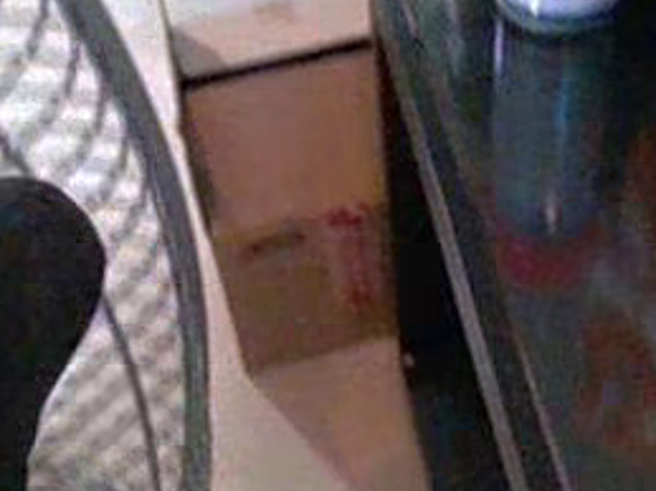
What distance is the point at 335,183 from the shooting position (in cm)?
92.9

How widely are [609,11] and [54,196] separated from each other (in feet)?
1.405

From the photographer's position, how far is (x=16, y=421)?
0.278ft

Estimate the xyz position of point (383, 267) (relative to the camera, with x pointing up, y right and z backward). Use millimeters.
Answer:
(-22, 55, -1003)

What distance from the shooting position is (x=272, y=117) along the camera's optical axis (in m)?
0.941

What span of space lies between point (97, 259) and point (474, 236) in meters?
0.346

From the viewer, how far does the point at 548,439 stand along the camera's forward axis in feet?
1.194

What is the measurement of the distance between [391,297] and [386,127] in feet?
0.930

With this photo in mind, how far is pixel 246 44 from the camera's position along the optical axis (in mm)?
1063

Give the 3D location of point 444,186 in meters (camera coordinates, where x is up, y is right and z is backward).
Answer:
(0.028, 0.056, -0.485)

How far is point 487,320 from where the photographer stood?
42.5cm

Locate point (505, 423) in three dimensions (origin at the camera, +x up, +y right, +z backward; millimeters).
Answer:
(-70, 70, -406)

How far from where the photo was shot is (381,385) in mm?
1054

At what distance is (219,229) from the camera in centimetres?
91.1

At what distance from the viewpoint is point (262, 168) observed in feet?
3.026

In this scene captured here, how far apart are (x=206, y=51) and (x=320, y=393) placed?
0.376m

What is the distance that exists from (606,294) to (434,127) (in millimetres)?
149
